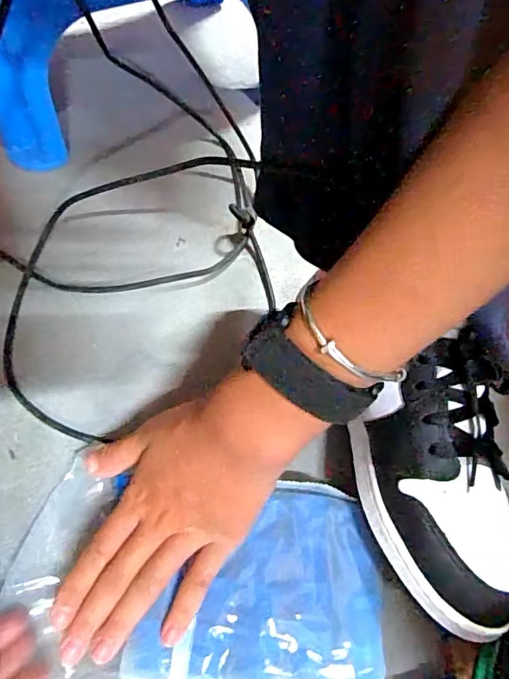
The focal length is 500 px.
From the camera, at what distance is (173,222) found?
0.46 metres

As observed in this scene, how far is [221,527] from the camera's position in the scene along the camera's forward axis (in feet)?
0.92

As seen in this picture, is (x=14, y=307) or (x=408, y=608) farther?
(x=14, y=307)

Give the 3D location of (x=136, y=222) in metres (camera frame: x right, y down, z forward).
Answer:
(-0.109, -0.108, 0.463)

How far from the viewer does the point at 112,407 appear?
373 mm

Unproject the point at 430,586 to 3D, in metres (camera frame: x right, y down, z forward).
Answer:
(0.092, 0.129, 0.262)

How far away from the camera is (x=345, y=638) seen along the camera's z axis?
0.931 ft

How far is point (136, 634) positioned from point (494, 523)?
211mm

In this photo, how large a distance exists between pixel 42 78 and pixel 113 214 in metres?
0.12

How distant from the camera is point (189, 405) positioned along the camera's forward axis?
276mm

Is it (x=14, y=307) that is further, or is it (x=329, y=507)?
(x=14, y=307)

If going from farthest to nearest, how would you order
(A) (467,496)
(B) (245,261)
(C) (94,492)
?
(B) (245,261)
(C) (94,492)
(A) (467,496)

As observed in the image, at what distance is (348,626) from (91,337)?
27.1 cm

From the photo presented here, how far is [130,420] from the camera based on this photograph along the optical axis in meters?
0.37

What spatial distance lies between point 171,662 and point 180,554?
0.05 metres

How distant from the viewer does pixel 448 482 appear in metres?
0.27

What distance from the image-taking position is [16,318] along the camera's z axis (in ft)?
1.30

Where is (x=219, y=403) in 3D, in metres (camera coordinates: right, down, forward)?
(-0.018, 0.033, 0.255)

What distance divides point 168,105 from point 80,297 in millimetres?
271

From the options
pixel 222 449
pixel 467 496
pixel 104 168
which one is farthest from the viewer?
pixel 104 168

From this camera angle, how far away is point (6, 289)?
1.377 feet

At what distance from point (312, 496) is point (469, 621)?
0.348 ft
